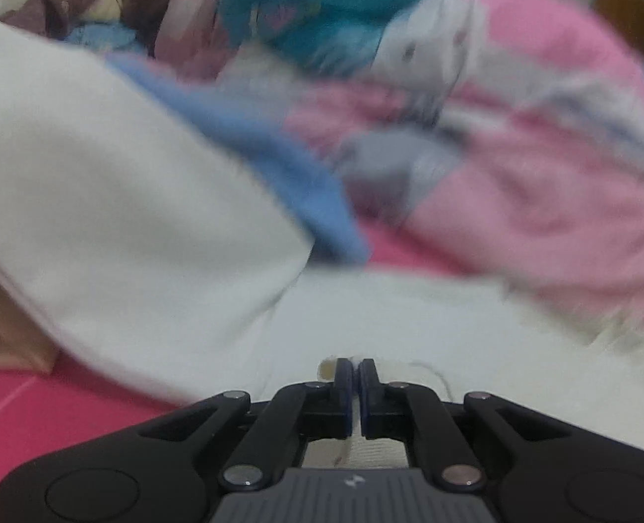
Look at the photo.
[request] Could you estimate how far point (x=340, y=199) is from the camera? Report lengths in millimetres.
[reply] 331 mm
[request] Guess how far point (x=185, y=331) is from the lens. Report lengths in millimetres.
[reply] 214 mm
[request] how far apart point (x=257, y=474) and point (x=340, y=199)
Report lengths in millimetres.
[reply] 288 mm
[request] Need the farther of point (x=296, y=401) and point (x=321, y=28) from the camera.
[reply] Point (x=321, y=28)
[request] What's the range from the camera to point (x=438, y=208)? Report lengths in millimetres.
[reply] 400 mm
